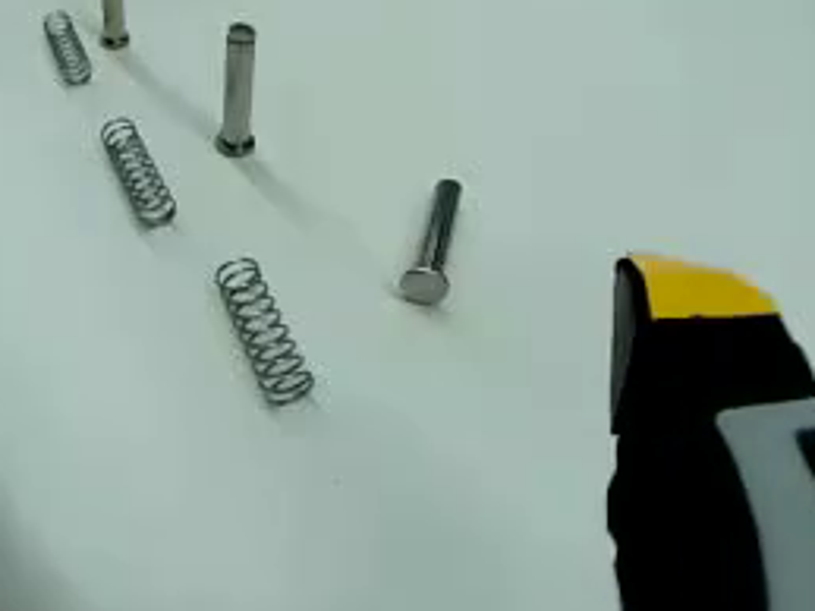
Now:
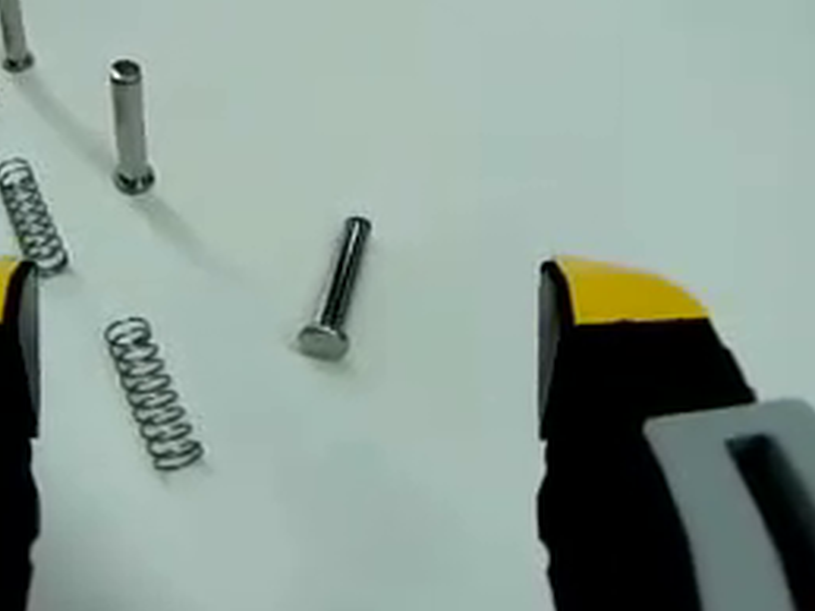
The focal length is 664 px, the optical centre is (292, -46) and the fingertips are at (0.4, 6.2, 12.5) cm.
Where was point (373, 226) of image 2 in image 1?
[464, 188]
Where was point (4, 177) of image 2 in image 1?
[110, 136]
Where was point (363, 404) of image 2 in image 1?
[459, 348]
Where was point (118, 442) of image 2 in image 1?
[228, 377]
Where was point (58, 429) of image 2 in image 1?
[167, 365]
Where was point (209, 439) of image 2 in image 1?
[316, 375]
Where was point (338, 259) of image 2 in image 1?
[433, 216]
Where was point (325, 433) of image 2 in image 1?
[424, 372]
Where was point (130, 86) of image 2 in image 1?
[244, 49]
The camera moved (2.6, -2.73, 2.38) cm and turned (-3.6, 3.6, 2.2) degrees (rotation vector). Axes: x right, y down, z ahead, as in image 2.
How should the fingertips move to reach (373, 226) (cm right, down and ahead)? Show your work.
In image 1: (464, 188)
Lens distortion: large, but it has little effect on this depth
With the camera's turn undone = (464, 188) rotated by (3.6, -3.6, -2.2) degrees = (425, 133)
Shift in y = 133 - 226 = -93 px
Pixels from centre = 133 - (-46) = 179 px
Depth = (focal length * move down - pixels from centre * move ahead) / shift = (664 * (-2.73) - 179 * 2.38) / (-93) = (-1812.72 - 426.02) / (-93) = -2238.74 / (-93) = 24.1 cm
Right of the camera: about 3.2 cm
Down from the camera: about 10.5 cm
Offset = (right, down, depth) - fingertips = (3.2, 10.5, 24.1) - (0.4, 6.2, 12.5) = (2.8, 4.3, 11.6) cm
Would the fingertips close on that exact spot? no
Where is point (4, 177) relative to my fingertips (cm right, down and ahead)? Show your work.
In image 1: (110, 136)
Lens distortion: too large to triangulate
Estimated depth: about 23.8 cm
Right of the camera: about -11.5 cm
Down from the camera: about 9.0 cm
Offset = (right, down, depth) - fingertips = (-11.5, 9.0, 23.8) - (0.4, 6.2, 12.5) = (-11.9, 2.8, 11.3) cm
Would the fingertips close on that exact spot? no
